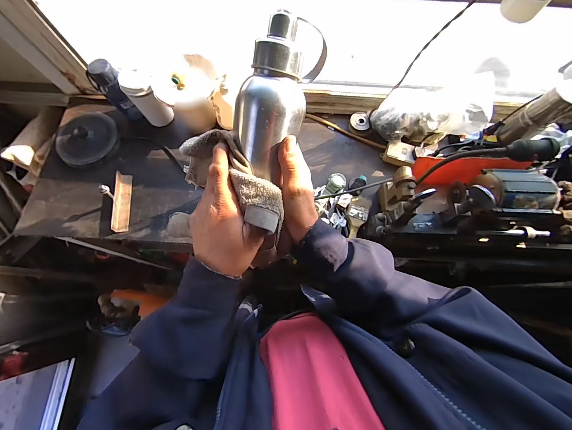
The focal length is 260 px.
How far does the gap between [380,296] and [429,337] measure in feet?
0.22

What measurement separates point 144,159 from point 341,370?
0.64 meters

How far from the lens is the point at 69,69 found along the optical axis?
1.982ft

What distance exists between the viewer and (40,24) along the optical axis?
0.50 metres

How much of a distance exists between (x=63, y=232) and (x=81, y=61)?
38.2cm

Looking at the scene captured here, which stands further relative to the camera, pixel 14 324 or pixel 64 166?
pixel 14 324

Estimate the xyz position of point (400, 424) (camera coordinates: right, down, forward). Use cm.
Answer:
(8.2, 15.0, 18.5)

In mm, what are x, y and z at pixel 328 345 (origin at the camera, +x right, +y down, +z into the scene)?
(50, 152, 303)

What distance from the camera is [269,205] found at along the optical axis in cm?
28.2

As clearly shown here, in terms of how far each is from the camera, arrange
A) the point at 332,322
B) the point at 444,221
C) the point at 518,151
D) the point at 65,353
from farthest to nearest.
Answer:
1. the point at 65,353
2. the point at 444,221
3. the point at 518,151
4. the point at 332,322

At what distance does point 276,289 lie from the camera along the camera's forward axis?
3.737 feet

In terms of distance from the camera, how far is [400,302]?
0.32 meters

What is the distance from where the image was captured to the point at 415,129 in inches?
24.67

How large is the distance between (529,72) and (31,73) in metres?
1.65

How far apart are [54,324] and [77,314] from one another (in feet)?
0.28

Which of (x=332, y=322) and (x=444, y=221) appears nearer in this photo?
(x=332, y=322)

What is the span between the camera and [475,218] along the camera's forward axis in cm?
51.2

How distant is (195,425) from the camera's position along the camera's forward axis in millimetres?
263

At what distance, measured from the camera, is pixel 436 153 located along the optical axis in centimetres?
60.2

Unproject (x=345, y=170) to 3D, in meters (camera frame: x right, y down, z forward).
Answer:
(0.152, -0.113, 0.656)

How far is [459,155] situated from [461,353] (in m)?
0.36

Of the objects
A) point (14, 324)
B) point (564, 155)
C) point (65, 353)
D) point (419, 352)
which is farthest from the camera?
point (65, 353)

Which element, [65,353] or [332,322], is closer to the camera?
[332,322]
